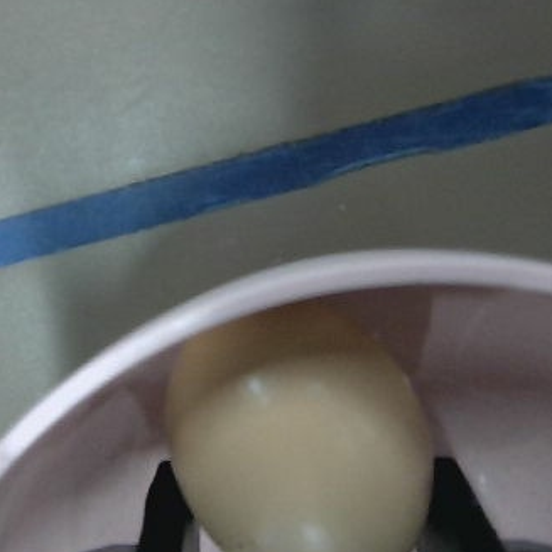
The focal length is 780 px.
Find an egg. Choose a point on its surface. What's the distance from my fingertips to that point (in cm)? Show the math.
Where the fingertips would meet: at (304, 508), depth ≈ 16.0 cm
Egg: at (297, 427), depth ≈ 12.9 cm
Forward = object depth - fingertip depth = 12.9 - 16.0 = -3.1 cm
Right of the fingertips ≈ -0.4 cm
Down from the fingertips ≈ -2.4 cm
Distance = √(forward² + right² + down²) = √((-3.1)² + (-0.4)² + (-2.4)²) = 3.9 cm
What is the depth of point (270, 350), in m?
0.14
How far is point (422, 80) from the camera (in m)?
0.16
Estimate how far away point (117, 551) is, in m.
0.12
